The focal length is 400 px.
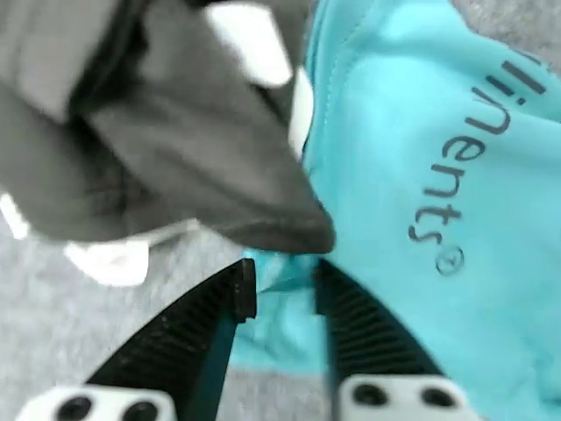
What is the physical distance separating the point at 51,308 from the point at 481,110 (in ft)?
0.581

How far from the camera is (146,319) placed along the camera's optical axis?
168mm

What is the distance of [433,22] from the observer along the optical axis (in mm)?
124

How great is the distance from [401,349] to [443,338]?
0.217 feet

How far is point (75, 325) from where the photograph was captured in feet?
0.555

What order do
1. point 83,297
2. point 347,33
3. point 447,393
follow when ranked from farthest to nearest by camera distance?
point 83,297 → point 347,33 → point 447,393

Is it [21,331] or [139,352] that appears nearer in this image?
[139,352]

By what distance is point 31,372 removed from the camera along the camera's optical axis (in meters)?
0.177

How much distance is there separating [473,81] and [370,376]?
0.098 metres

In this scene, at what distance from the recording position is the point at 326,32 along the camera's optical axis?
0.122 metres

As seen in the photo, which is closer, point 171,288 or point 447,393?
point 447,393

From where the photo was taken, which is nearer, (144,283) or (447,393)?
(447,393)

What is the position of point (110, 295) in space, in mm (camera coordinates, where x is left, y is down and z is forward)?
(65, 37, 164)

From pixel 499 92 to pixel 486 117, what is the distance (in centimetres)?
1.2

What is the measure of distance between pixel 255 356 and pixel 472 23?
5.82 inches

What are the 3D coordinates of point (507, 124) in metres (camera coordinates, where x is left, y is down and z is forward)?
(-0.073, -0.025, 0.123)

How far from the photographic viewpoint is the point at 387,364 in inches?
3.28

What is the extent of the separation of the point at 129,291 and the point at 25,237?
0.044 meters

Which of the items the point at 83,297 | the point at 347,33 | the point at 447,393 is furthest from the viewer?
the point at 83,297

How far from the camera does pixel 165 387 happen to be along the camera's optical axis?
7.9 centimetres

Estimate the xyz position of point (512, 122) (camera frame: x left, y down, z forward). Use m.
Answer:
(-0.074, -0.025, 0.123)

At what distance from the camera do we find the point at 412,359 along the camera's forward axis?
85mm

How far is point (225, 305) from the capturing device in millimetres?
109
